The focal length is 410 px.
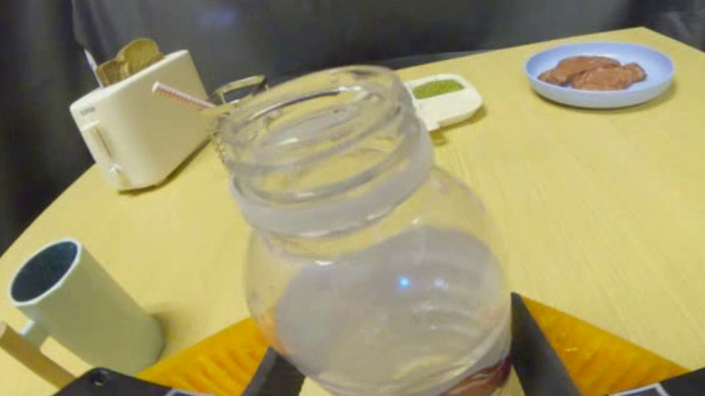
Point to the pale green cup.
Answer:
(84, 308)

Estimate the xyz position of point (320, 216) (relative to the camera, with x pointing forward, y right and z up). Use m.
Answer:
(0.077, -0.006, -0.004)

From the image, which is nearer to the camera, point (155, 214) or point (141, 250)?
point (141, 250)

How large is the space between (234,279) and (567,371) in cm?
27.9

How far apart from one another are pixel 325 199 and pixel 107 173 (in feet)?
1.909

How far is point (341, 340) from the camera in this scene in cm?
8.8

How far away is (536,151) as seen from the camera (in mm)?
354

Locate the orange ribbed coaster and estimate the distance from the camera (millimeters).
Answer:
[598, 360], 91 millimeters

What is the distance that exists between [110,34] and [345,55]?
65.5cm

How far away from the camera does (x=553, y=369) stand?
0.093m

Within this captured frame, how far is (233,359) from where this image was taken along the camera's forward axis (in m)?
0.111

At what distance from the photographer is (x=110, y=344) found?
212 mm

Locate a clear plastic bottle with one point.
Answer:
(375,268)

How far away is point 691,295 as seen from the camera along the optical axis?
17.5cm

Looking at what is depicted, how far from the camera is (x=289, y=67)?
0.850 m

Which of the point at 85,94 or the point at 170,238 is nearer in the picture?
the point at 170,238

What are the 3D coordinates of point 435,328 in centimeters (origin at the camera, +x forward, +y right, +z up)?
(8.6, 1.7, -3.4)

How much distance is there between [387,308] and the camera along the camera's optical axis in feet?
0.279

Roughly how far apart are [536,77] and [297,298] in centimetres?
49.8

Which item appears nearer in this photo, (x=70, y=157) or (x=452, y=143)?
(x=452, y=143)
